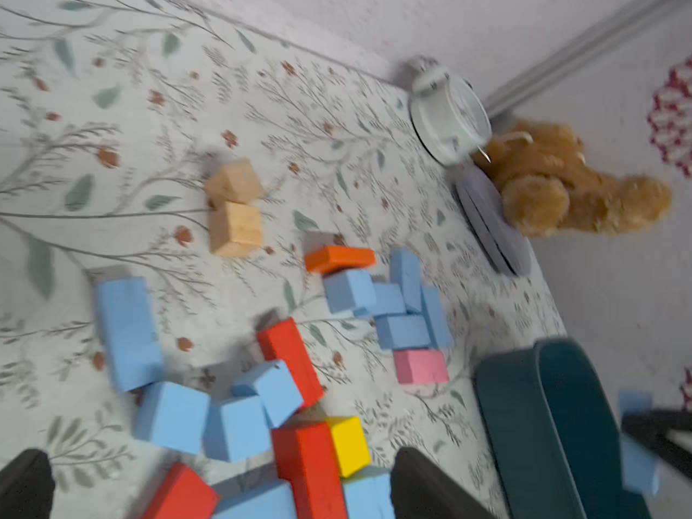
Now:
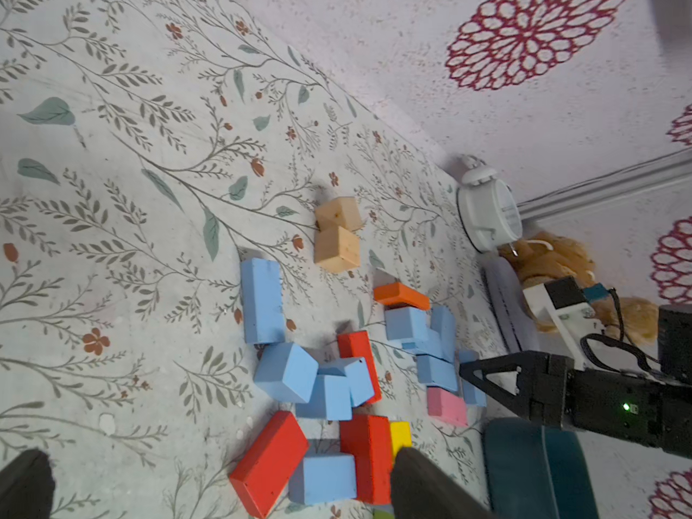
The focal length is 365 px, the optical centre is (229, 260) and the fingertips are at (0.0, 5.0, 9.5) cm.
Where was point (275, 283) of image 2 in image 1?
[143, 305]
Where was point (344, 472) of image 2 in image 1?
[276, 510]
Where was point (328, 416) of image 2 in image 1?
[232, 456]
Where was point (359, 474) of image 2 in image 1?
[298, 504]
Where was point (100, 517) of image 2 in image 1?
out of view
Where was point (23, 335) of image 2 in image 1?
out of view
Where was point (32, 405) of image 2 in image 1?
out of view
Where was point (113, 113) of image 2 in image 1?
out of view
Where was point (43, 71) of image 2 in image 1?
out of view
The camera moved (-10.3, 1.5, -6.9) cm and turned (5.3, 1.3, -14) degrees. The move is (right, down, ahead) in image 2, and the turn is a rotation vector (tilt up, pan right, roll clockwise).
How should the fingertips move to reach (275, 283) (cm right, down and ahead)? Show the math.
In image 1: (143, 305)
Lens distortion: small
With the camera's turn undone = (143, 305) rotated by (-5.3, -1.3, 14) degrees = (120, 316)
Disparity in x = 120 - 275 = -155 px
Pixels from centre = 120 - 229 = -109 px
Depth = (focal length · move right - pixels from centre · move ahead) / disparity = (365 · (-10.3) - (-109) · (-6.9)) / (-155) = (-3759.5 - 752.1) / (-155) = -4511.6 / (-155) = 29.1 cm
Right of the camera = (x - centre x) · depth / focal length = (275 - 229) · 29.1 / 365 = 3.7 cm
Down from the camera = (y - centre y) · depth / focal length = (283 - 260) · 29.1 / 365 = 1.8 cm
Offset = (right, down, depth) - fingertips = (3.7, 1.8, 29.1) - (0.0, 5.0, 9.5) = (3.7, -3.2, 19.6) cm
Between the fingers? no
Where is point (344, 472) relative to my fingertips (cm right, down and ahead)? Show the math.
In image 1: (276, 510)
Lens distortion: small
With the camera's turn undone = (276, 510) rotated by (-5.3, -1.3, 14) degrees = (200, 566)
Disparity in x = 200 - 344 = -144 px
Pixels from centre = 200 - 229 = -29 px
Depth = (focal length · move right - pixels from centre · move ahead) / disparity = (365 · (-10.3) - (-29) · (-6.9)) / (-144) = (-3759.5 - 200.1) / (-144) = -3959.6 / (-144) = 27.5 cm
Right of the camera ≈ 8.7 cm
Down from the camera ≈ 15.0 cm
Offset = (right, down, depth) - fingertips = (8.7, 15.0, 27.5) - (0.0, 5.0, 9.5) = (8.7, 10.0, 18.0) cm
Between the fingers? no
